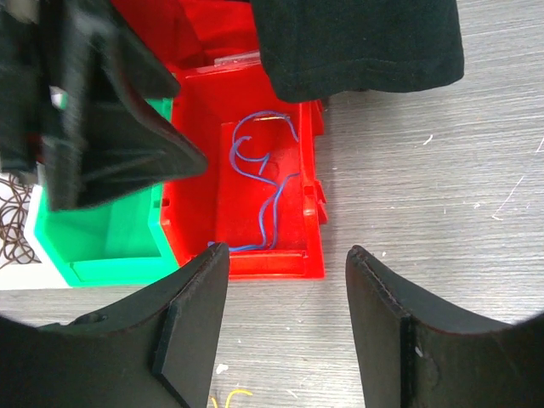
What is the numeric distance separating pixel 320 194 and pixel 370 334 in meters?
0.18

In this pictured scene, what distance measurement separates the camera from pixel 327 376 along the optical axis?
29.1 cm

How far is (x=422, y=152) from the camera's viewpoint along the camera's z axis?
325 mm

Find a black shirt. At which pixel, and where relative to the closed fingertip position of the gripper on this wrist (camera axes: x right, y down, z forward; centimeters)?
[362, 43], offset (3.8, -9.7, 2.6)

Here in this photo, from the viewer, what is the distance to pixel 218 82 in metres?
0.33

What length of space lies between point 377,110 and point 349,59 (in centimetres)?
18.1

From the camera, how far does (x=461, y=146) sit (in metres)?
0.32

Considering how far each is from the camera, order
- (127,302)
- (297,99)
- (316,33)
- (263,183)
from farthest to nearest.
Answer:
(263,183) > (297,99) > (316,33) > (127,302)

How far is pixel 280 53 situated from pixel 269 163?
190 millimetres

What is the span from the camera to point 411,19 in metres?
0.17

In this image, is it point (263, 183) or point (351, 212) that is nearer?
point (351, 212)

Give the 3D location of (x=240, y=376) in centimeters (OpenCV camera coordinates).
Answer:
(-2.6, 14.6, 31.1)

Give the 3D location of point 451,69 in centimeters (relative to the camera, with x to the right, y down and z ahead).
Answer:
(10.2, -7.7, 20.3)

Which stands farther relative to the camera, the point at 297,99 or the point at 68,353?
the point at 297,99

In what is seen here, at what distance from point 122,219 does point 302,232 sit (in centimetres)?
19.3

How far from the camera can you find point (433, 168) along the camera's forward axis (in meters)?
0.32

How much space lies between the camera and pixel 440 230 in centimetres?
30.0

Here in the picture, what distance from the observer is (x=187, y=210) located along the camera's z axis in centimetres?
31.0
